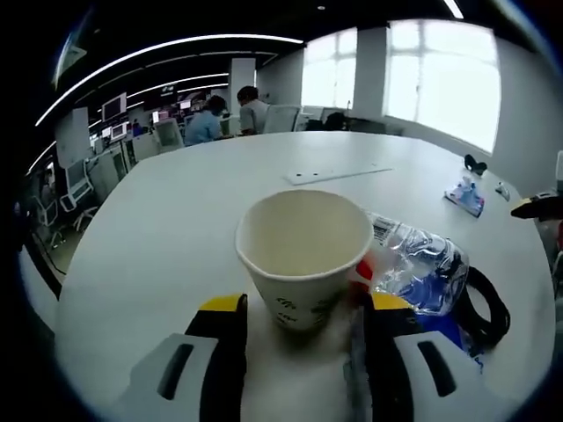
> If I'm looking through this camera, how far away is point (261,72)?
511 centimetres
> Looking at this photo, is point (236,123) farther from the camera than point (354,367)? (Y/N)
Y
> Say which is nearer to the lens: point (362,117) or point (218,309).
point (218,309)
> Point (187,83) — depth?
379 centimetres
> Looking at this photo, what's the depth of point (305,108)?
377 centimetres
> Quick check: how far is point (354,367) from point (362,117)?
329 centimetres
